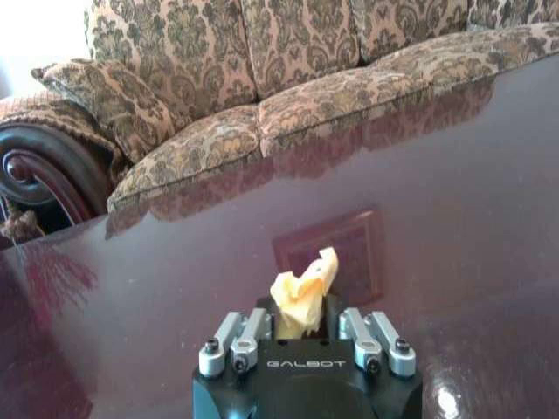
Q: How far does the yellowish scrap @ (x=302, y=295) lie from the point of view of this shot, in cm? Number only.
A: 18.1
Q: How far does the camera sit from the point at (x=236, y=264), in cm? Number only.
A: 30.2
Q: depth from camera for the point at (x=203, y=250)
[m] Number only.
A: 0.343
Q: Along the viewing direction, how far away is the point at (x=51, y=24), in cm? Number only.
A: 153.2
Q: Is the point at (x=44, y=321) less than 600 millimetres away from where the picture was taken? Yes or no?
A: yes
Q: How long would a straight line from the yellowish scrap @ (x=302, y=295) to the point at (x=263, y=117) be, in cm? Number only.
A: 94.0
